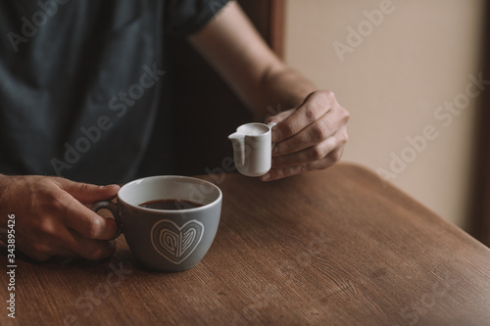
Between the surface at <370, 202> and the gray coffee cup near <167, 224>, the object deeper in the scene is the surface at <370, 202>.
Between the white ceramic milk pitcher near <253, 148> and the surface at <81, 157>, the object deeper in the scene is the surface at <81, 157>.
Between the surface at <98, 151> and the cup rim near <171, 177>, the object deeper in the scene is the surface at <98, 151>.
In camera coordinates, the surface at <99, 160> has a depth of 1.266 m.
